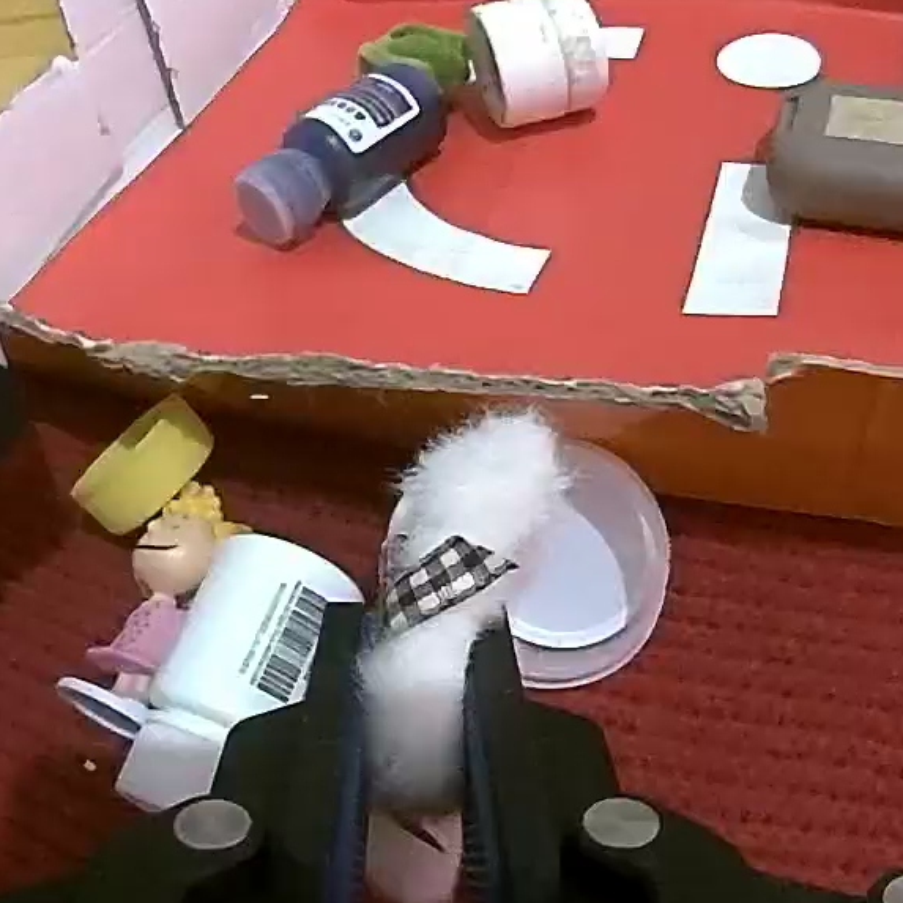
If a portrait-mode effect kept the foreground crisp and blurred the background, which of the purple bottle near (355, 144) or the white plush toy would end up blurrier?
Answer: the purple bottle
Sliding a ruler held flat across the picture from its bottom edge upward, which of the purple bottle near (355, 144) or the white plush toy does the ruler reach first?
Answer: the white plush toy
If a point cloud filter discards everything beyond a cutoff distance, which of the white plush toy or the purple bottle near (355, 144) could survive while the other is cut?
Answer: the white plush toy
